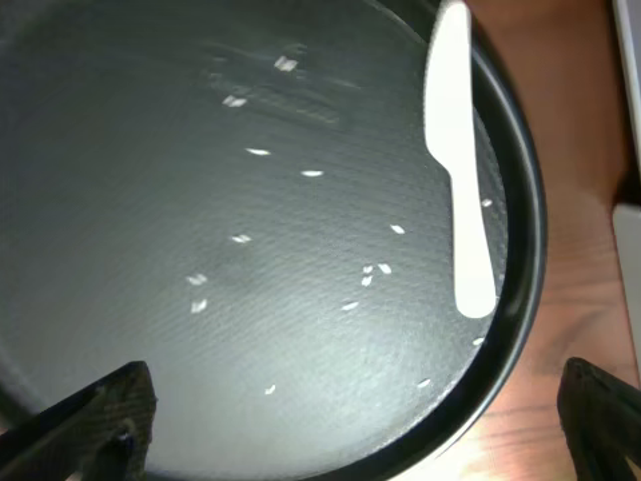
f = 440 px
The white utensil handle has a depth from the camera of 25.4 centimeters.
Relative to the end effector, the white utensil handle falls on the right.
